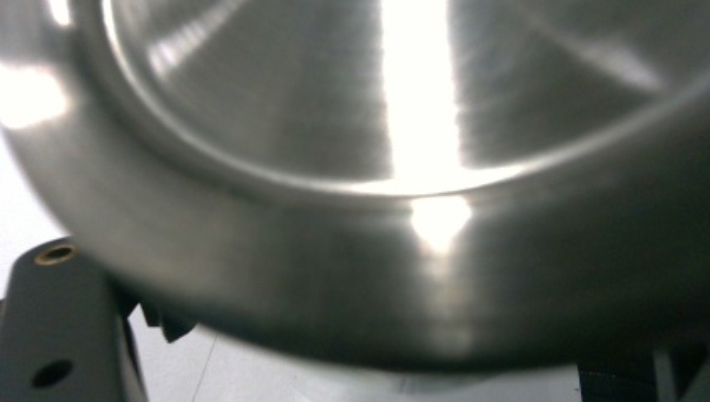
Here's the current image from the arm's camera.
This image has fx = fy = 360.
Please report the distance between the lens and point 283,374.
7.8 inches

what depth is point 345,387 at
7.6 inches

What's the camera's distance to point 327,387?
7.6 inches

Depth comparison between point 15,233 and point 154,381: which is farther?
Point 15,233

Can you measure point 345,387 to point 327,387?
0.4 inches

How much distance separates the camera from point 5,267?
9.1 inches

